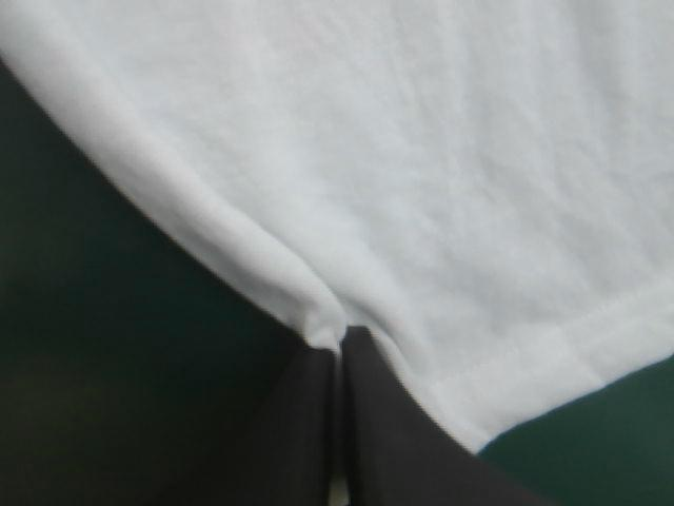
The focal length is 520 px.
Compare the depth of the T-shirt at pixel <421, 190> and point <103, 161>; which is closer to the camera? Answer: Point <103, 161>.
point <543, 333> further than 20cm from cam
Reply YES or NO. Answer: NO.
